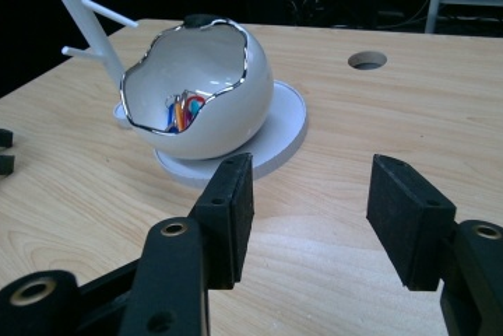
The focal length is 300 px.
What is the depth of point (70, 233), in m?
0.28
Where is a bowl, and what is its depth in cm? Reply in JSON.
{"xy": [196, 91], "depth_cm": 32.2}
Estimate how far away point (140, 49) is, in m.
0.55
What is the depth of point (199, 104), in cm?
31.5
